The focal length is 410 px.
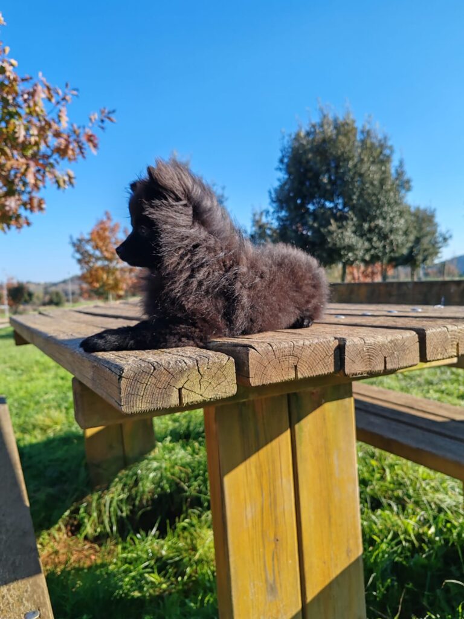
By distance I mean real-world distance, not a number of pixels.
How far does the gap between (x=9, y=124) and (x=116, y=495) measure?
294 cm

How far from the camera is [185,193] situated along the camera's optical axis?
1.40m

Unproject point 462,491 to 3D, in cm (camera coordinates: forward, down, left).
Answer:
(264, 118, -149)

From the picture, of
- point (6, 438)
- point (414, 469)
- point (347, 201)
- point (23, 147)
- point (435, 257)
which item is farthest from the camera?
point (435, 257)

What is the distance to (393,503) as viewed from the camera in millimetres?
2504

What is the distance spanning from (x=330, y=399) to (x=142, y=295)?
33.7 inches

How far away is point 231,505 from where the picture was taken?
4.10 feet

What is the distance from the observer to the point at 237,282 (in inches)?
56.0

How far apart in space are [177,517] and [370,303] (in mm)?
2720

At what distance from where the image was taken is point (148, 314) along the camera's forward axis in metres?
1.57

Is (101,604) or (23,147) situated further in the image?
(23,147)

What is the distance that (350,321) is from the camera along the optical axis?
1.75 meters

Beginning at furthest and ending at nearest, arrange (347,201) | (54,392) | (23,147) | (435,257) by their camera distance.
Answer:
(435,257) > (347,201) > (54,392) > (23,147)

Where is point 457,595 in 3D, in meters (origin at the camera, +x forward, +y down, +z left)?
(1.84, 1.30, -1.02)

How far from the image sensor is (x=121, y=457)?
3104 millimetres

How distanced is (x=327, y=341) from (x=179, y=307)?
20.2 inches

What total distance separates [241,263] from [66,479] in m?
2.61

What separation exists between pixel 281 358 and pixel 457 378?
484cm

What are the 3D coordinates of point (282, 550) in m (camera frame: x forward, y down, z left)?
(1.32, 0.78, -0.16)

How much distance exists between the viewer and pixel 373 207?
1145 centimetres

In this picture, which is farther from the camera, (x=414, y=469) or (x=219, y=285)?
(x=414, y=469)

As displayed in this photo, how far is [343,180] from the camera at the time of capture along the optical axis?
1141 centimetres
